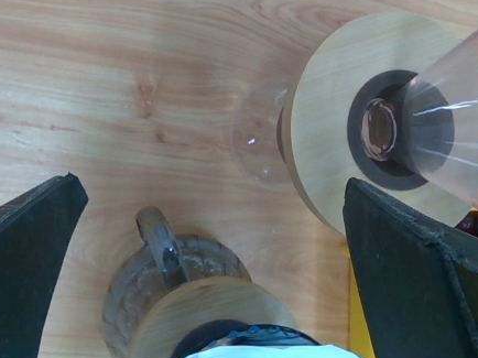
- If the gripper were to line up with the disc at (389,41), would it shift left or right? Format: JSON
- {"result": "right"}
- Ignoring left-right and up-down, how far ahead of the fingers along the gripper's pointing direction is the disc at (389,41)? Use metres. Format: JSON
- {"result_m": 0.10}
